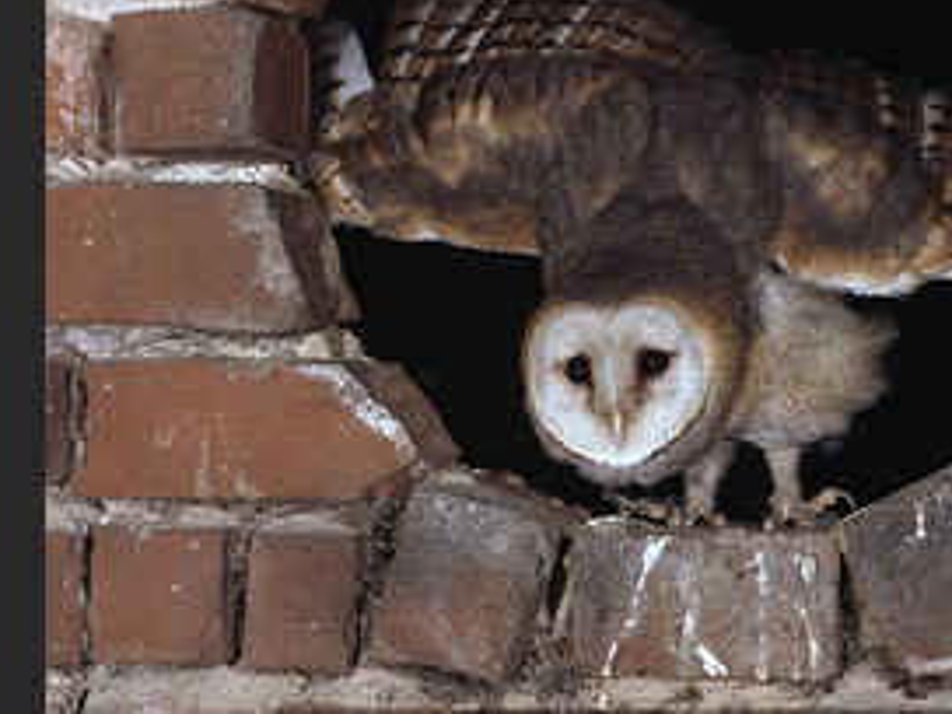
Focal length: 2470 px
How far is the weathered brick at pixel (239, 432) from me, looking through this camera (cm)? 148.8
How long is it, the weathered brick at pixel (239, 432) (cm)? 22.0
